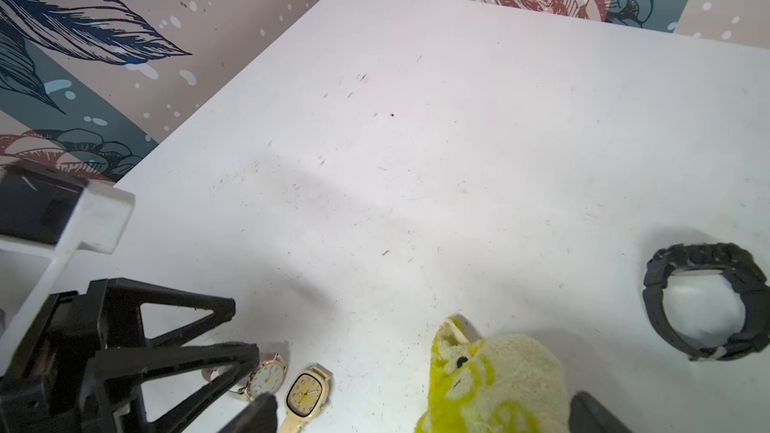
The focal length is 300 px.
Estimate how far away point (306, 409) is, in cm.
25.2
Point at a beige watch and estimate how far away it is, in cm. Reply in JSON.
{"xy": [307, 397], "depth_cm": 25.6}
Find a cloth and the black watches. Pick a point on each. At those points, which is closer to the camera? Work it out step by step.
Cloth: at (499, 417), depth ≈ 17.4 cm
Black watches: at (705, 255), depth ≈ 21.6 cm
Depths: 17.4 < 21.6
Answer: cloth
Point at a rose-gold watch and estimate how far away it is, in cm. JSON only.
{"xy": [269, 375], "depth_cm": 26.4}
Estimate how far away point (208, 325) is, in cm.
24.9
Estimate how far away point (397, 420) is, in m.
0.24
